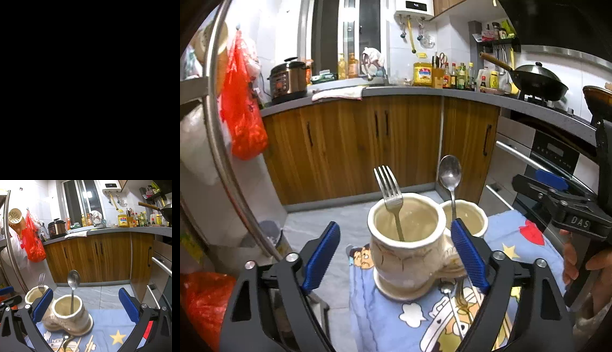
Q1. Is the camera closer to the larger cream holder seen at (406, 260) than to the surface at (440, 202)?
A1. Yes

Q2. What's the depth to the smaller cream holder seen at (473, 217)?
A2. That's 234 mm.

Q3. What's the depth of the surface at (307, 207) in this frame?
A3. Depth: 1103 mm.

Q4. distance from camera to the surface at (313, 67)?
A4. Maybe 1144 mm.

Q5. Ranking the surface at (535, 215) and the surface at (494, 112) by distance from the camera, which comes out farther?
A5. The surface at (494, 112).

